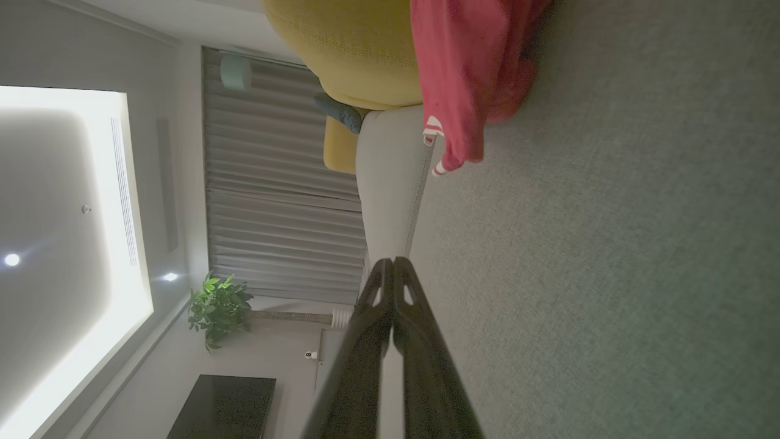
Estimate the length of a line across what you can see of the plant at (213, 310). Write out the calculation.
Real size ≈ 68.5 cm
Edges: (190, 325), (245, 291)
Size in the image = √((245 - 190)² + (325 - 291)²) = 65 px
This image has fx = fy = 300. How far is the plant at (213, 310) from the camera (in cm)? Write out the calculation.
Depth = focal length · real size / size in the image = 300 · 68.5 / 65 = 316.2 cm
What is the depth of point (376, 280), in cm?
9.3
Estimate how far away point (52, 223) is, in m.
2.05
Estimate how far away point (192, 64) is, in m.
3.16
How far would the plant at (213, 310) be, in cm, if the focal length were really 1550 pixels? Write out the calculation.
Depth = focal length · real size / size in the image = 1550 · 68.5 / 65 = 1633.5 cm
